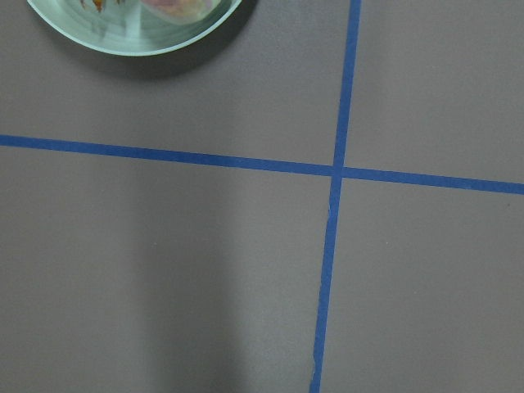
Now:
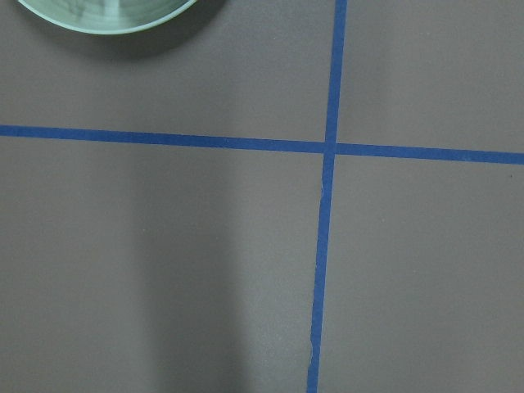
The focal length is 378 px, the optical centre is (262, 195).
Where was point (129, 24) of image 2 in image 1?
[149, 47]
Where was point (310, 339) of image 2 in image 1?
[312, 356]
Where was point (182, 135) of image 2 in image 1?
[195, 154]
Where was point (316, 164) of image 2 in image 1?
[324, 187]
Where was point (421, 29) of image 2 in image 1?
[427, 63]
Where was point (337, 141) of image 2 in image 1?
[345, 165]
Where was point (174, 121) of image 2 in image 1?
[188, 140]
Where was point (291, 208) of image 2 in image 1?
[298, 228]
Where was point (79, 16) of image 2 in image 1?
[101, 36]
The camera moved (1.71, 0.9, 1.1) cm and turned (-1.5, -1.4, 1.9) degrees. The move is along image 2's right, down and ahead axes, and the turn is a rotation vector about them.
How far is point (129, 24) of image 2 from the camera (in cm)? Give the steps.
Same point in image 1: (149, 47)
Lens distortion: small
With the camera's turn undone = (149, 47) rotated by (1.5, 1.4, -1.9) degrees = (153, 40)
Parallax in x = 153 - 129 = 24 px
Pixels from centre = 153 - 262 = -109 px
Depth = (focal length · move right - pixels from centre · move ahead) / parallax = (378 · 1.71 - (-109) · 1.1) / 24 = (646.38 - (-119.9)) / 24 = 766.28 / 24 = 31.9 cm
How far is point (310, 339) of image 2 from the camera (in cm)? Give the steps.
Same point in image 1: (312, 356)
Lens distortion: small
With the camera's turn undone = (312, 356) rotated by (1.5, 1.4, -1.9) degrees = (326, 343)
Parallax in x = 326 - 310 = 16 px
Pixels from centre = 326 - 262 = 64 px
Depth = (focal length · move right - pixels from centre · move ahead) / parallax = (378 · 1.71 - 64 · 1.1) / 16 = (646.38 - 70.4) / 16 = 575.98 / 16 = 36.0 cm
